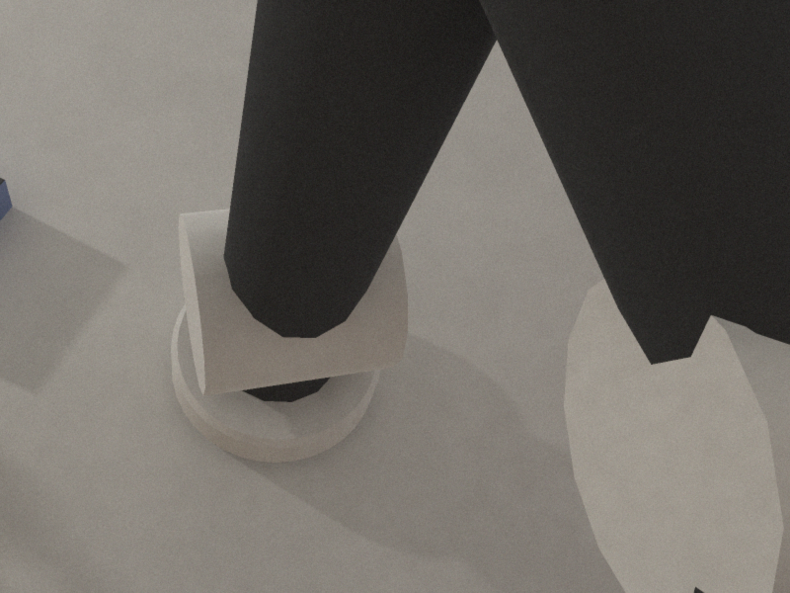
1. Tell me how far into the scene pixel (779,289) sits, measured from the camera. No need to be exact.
It's 0.22 m away.
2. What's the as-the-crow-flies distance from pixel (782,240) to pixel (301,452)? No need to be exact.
Somewhere around 0.44 m.
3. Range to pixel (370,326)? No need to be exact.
Its depth is about 0.53 m.
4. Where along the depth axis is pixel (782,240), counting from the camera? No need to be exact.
It's roughly 0.21 m from the lens.
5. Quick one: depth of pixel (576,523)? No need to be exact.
Depth: 0.64 m.
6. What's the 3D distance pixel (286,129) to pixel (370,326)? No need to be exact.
Close to 0.21 m.
